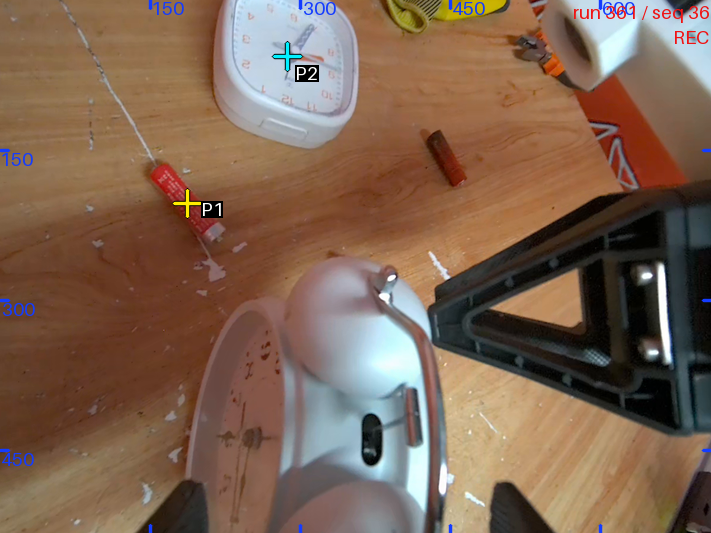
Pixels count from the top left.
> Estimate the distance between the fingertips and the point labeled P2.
25.3 cm, roughly.
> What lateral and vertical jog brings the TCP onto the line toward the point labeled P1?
Shift 9.5 cm to the left and 2.3 cm up.
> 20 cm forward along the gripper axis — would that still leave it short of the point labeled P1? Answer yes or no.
no
